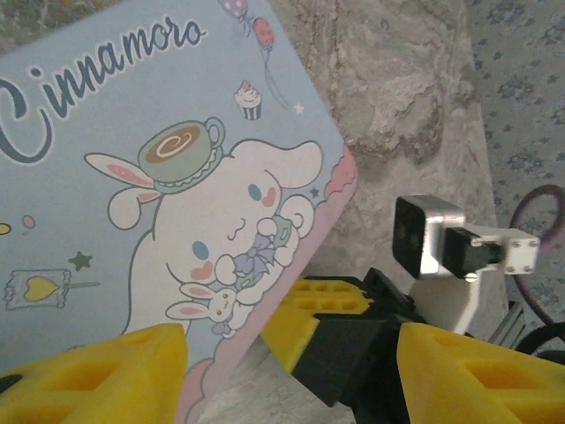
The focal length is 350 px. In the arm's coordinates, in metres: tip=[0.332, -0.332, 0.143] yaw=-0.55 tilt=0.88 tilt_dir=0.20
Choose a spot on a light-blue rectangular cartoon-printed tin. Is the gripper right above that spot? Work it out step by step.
Light-blue rectangular cartoon-printed tin: at (179, 174)
Going straight down, the gripper lands at: (202, 315)
Gap right in the picture ≈ -0.011 m
Gap up in the picture ≈ 0.053 m
Picture right, in the arm's axes = (cos(yaw), sin(yaw)) = (cos(-0.55), sin(-0.55)) = (0.853, -0.523)
Picture up, in the arm's axes = (-sin(yaw), cos(yaw)) = (0.523, 0.853)
Move = gap right × picture right + gap up × picture up = -0.011 × (0.853, -0.523) + 0.053 × (0.523, 0.853) = (0.018, 0.051) m
Target = tip + move = (0.332, -0.332) + (0.018, 0.051) = (0.350, -0.281) m
Length of the move = √(0.018² + 0.051²) = 0.054 m
Lined up (within 0.02 m)? 0.054 ≥ 0.02, so no
